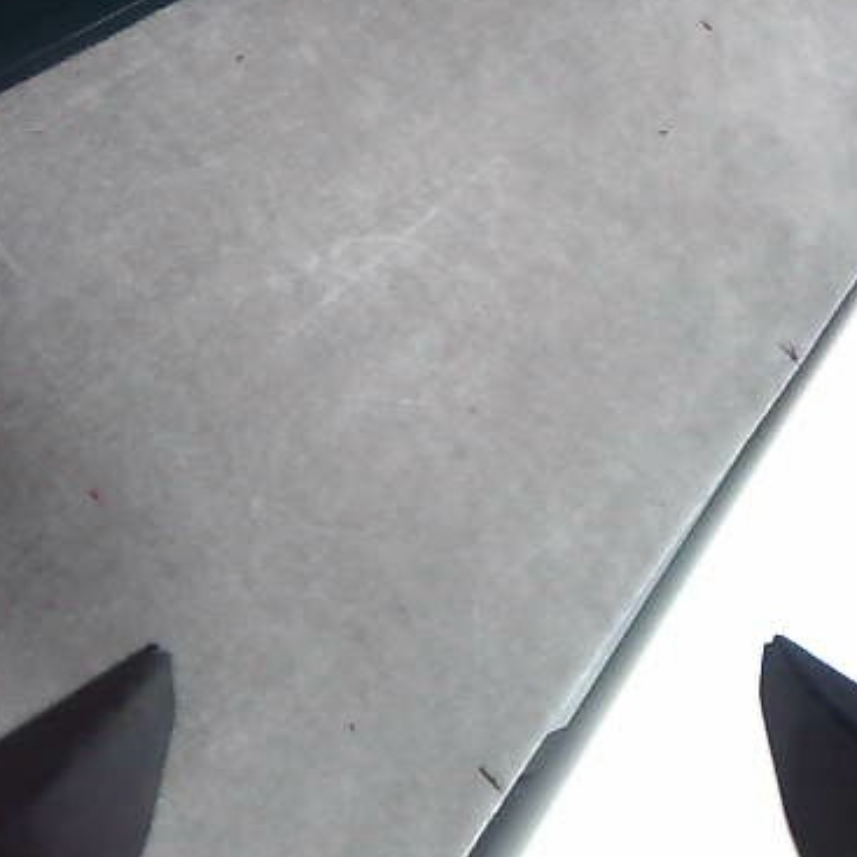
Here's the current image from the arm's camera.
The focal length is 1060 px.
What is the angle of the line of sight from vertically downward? 31 deg.
